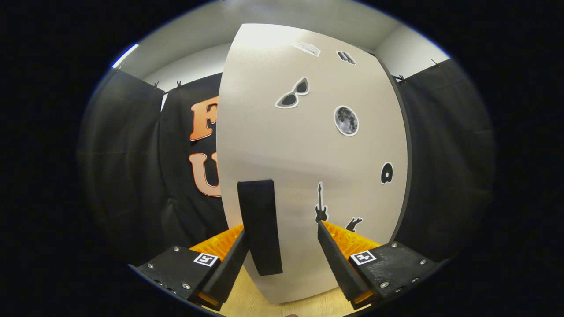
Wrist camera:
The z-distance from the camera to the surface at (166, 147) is 70.4 cm.
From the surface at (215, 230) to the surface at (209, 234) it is 10.0 cm.
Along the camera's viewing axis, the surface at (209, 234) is 78.1 cm out.
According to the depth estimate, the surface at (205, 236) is 77.2 cm from the camera.
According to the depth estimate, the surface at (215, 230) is 75.9 cm from the camera.
